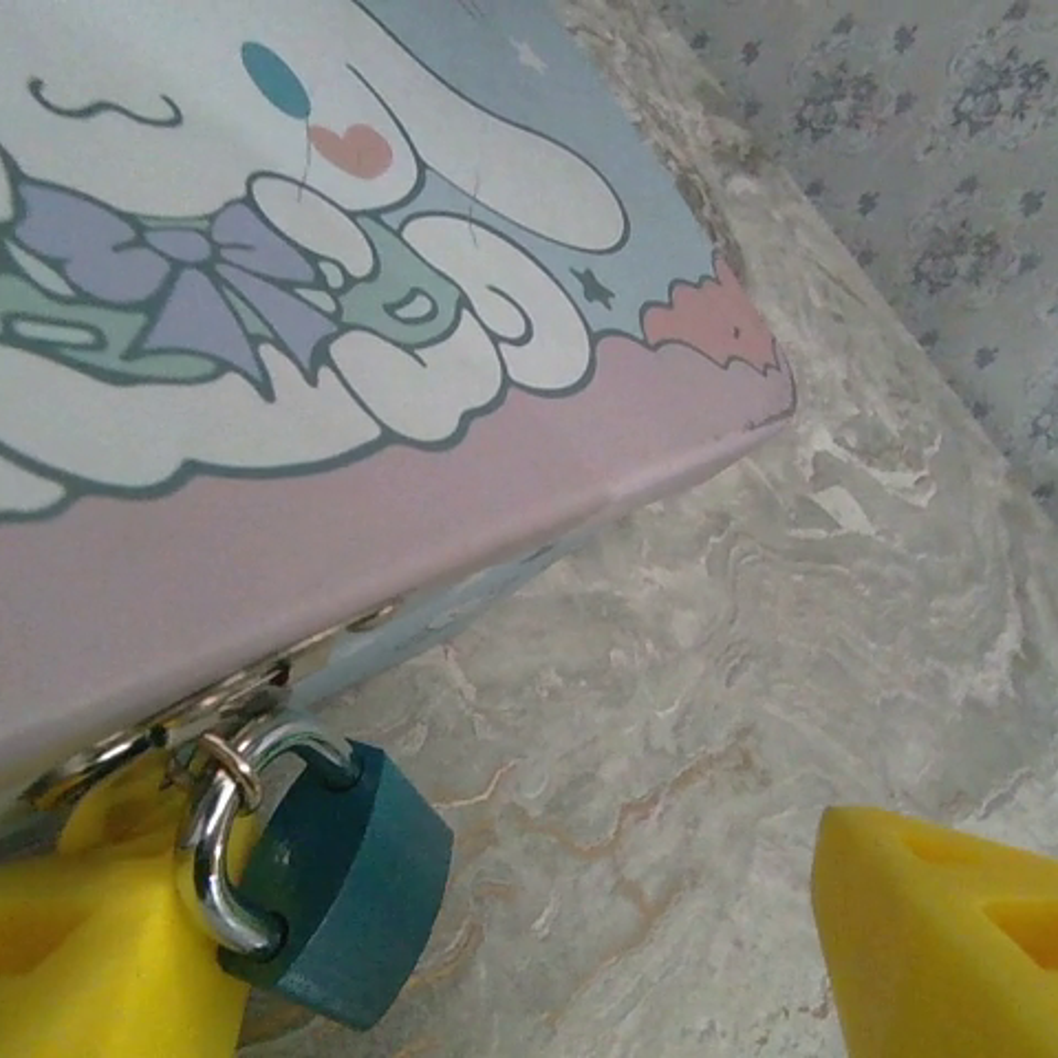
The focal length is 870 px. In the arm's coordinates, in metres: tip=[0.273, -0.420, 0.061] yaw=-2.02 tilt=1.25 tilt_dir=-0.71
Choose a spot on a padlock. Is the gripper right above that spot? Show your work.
Padlock: pixel (351, 893)
Going straight down, the gripper lands at: (348, 941)
Gap right in the image: about -0.020 m
Gap up in the image: about -0.007 m (measured parallel to the ground, though from here the point appears above the landing spot)
Image right, in the arm's axes = (cos(yaw), sin(yaw)) = (cos(-2.02), sin(-2.02)) = (-0.434, -0.901)
Image up, in the arm's axes = (-sin(yaw), cos(yaw)) = (0.901, -0.434)
Move = gap right * image right + gap up * image up = -0.020 * (-0.434, -0.901) + (-0.007) * (0.901, -0.434) = (0.002, 0.021) m
New position = tip + move = (0.273, -0.420) + (0.002, 0.021) = (0.275, -0.399) m
Distance to move = sqrt(0.002^2 + 0.021^2) = 0.021 m
Lined up (within 0.02 m)? 0.021 >= 0.02, so no
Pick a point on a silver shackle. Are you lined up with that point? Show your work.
Silver shackle: pixel (212, 847)
Going straight down, the gripper lands at: (348, 941)
Gap right in the image: about -0.035 m
Gap up in the image: about -0.007 m (measured parallel to the ground, though from here the point appears above the landing spot)
Image right, in the arm's axes = (cos(yaw), sin(yaw)) = (cos(-2.02), sin(-2.02)) = (-0.434, -0.901)
Image up, in the arm's axes = (-sin(yaw), cos(yaw)) = (0.901, -0.434)
Move = gap right * image right + gap up * image up = -0.035 * (-0.434, -0.901) + (-0.007) * (0.901, -0.434) = (0.009, 0.035) m
New position = tip + move = (0.273, -0.420) + (0.009, 0.035) = (0.282, -0.385) m
Distance to move = sqrt(0.009^2 + 0.035^2) = 0.036 m
Lined up (within 0.02 m)? 0.036 >= 0.02, so no
